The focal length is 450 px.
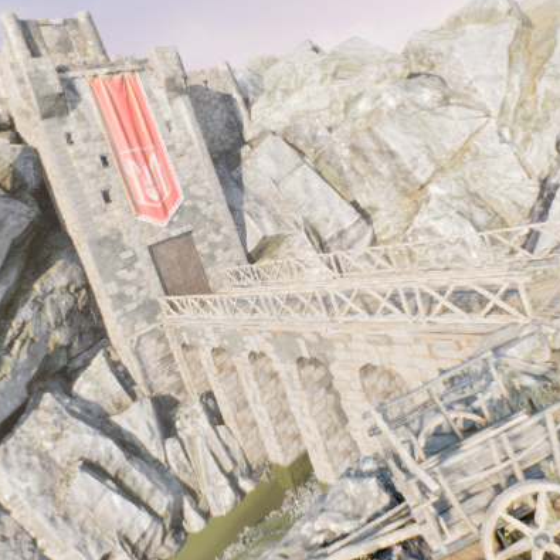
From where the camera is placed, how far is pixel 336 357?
15960 mm

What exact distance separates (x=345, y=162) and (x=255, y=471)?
20.3 m

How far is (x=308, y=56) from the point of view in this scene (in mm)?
35241

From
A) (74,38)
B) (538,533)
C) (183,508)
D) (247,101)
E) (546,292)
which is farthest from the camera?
(247,101)

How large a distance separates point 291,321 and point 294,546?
10083mm

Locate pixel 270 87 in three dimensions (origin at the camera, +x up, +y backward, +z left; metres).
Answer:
(15.14, -33.87, 0.80)

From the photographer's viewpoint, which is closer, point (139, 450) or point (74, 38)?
point (139, 450)

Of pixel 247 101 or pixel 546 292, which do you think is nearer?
pixel 546 292

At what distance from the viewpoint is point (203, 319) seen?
21171mm

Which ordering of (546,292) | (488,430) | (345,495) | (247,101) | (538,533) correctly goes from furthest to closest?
(247,101), (546,292), (345,495), (488,430), (538,533)

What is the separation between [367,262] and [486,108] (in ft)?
38.9

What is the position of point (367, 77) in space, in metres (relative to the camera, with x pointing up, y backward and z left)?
(14.91, -32.23, -6.37)

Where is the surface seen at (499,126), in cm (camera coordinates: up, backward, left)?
(933, -2760, -1306)

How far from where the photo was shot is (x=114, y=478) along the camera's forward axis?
66.7 feet

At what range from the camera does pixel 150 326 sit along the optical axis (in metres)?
23.9

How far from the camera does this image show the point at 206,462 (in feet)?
74.2

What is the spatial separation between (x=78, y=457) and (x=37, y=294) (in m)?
7.64

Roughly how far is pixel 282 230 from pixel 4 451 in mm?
18914

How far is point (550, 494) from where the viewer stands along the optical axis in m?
5.54

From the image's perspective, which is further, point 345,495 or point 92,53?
point 92,53

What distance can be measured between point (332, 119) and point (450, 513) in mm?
30517

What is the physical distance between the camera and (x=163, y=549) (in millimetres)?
20318

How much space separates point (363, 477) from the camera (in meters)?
7.31
